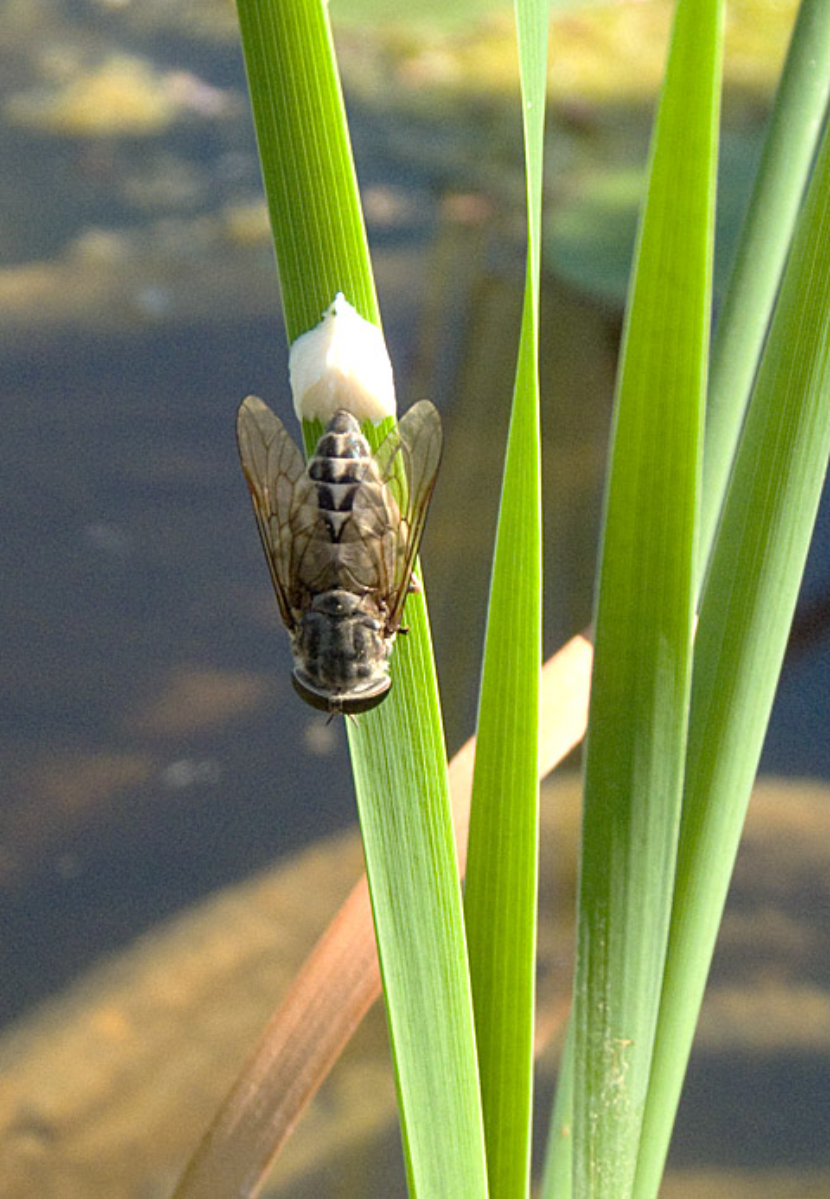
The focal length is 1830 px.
* **nearer of the large fly and pixel (270, 45):** Pixel (270, 45)
* **pixel (329, 547)/pixel (618, 763) closer to camera:** Pixel (618, 763)
* **pixel (327, 108) depth from viewpoint:** 10.0 cm
* **measured depth of the white foamy egg mass:** 11.6 cm
* **distance from the white foamy egg mass near (341, 367) to the large fly near (341, 542):** 2.2 cm
